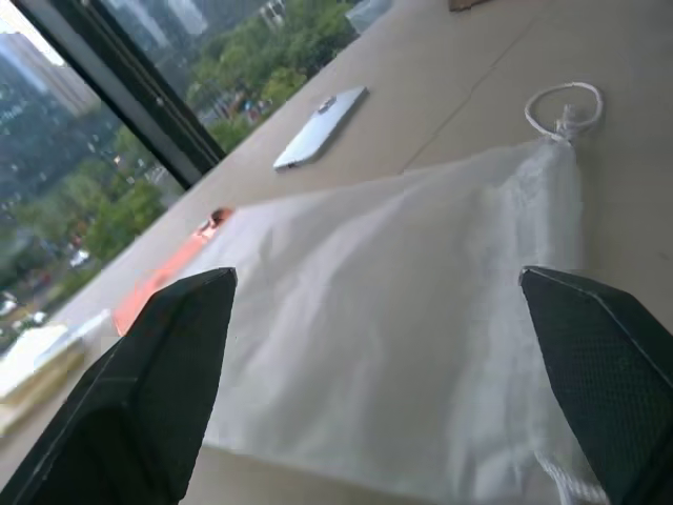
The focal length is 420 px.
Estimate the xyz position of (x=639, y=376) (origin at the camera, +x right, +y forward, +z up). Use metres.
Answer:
(0.044, 0.061, -0.018)

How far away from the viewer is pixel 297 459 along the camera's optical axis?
0.157m

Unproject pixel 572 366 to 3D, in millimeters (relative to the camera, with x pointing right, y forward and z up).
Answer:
(46, 81, -22)

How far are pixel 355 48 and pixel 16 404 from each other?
0.662 metres

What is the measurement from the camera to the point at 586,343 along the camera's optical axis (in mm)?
75

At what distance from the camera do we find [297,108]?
0.591 metres

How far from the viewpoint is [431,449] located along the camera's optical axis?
13.2cm

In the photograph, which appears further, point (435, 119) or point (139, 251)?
point (139, 251)

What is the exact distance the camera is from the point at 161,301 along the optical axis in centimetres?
7.4

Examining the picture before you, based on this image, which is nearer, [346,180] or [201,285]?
[201,285]

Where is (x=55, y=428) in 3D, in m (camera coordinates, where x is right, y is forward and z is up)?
(-0.040, 0.057, -0.024)

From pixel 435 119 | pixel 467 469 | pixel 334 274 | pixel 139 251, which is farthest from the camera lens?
pixel 139 251

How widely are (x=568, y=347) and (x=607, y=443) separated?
0.72 inches

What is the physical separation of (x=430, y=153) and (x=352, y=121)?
0.178 m

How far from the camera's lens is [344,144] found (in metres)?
0.402

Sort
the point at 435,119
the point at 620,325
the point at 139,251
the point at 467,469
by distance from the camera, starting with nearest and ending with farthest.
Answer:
the point at 620,325
the point at 467,469
the point at 435,119
the point at 139,251

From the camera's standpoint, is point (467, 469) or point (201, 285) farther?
point (467, 469)

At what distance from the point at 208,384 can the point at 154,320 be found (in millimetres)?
16

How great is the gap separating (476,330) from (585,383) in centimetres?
8.3

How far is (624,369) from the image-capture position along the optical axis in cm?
6.4

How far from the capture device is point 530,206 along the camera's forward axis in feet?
0.633

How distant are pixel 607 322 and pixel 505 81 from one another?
0.292 m

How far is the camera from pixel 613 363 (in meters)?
0.067
